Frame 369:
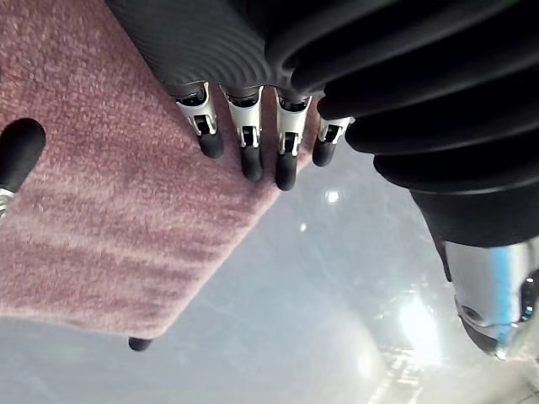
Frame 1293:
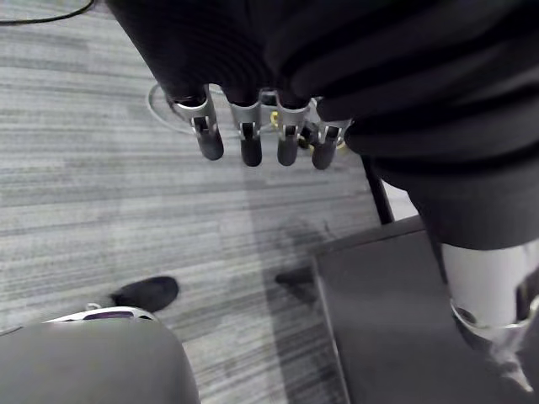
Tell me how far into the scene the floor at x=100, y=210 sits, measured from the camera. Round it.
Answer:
0.53 m.
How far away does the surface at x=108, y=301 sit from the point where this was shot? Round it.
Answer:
0.49 m.
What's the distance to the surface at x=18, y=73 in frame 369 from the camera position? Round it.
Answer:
0.11 m.
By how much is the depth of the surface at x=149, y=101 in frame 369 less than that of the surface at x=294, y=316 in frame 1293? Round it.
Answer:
0.52 m.
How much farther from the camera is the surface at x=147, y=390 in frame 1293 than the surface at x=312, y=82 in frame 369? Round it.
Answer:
0.09 m.
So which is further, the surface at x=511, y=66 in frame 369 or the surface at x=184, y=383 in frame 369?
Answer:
The surface at x=184, y=383 in frame 369.
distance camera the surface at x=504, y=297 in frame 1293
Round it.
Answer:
0.09 m.
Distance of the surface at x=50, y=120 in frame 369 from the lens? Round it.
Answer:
0.11 m.
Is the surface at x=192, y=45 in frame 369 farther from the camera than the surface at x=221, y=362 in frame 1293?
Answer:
No.
